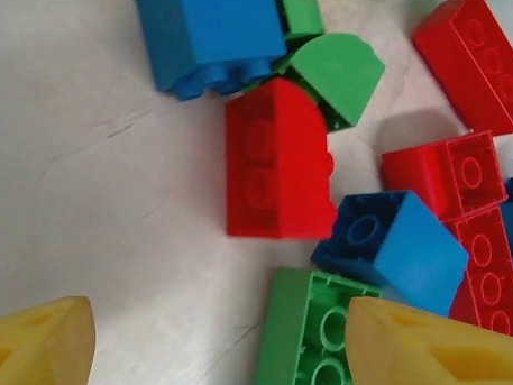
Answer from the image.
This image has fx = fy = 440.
> For a person facing the camera, which one is on their left, the green brick located at <308, 368> or the blue brick located at <392, 244>?
the blue brick
> Which arrow key, right or left, moves a cursor on this image from the green brick located at <308, 368> toward the blue brick located at <392, 244>?
right
